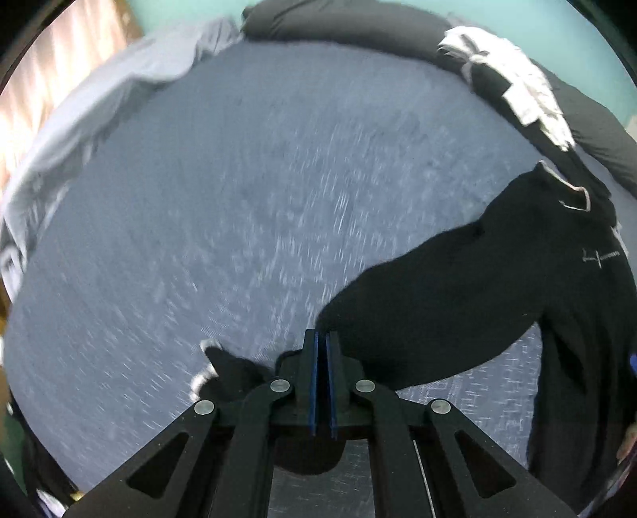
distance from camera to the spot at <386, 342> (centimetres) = 17.3
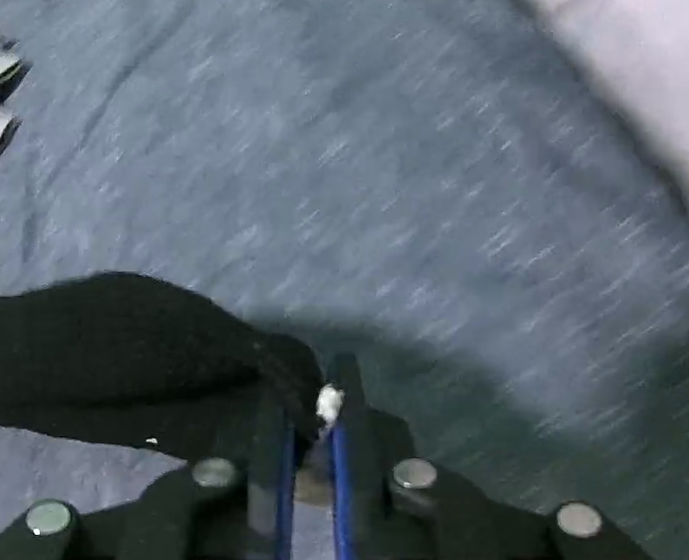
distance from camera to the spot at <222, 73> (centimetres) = 31.0
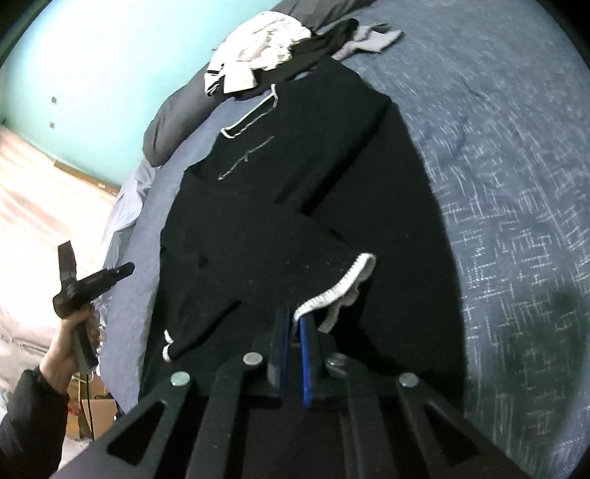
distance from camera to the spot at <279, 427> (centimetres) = 11.8
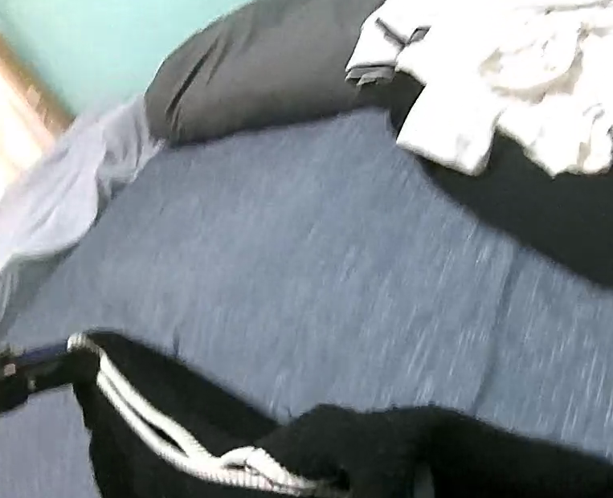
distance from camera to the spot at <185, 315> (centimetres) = 59.9
